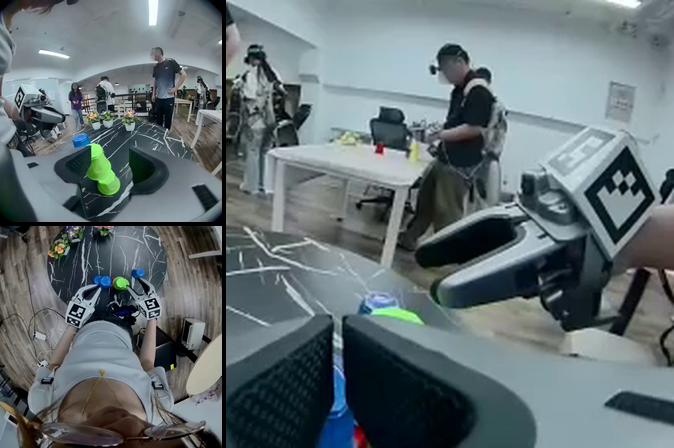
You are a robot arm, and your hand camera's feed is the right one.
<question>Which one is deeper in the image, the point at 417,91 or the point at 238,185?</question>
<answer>The point at 417,91 is deeper.</answer>
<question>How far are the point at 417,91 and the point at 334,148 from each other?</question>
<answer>That's roughly 2.92 meters.</answer>
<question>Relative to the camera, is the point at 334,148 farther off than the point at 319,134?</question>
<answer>No.</answer>
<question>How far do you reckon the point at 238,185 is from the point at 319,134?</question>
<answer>I get 2.15 meters.</answer>
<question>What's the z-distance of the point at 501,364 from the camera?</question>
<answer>0.08 meters.</answer>
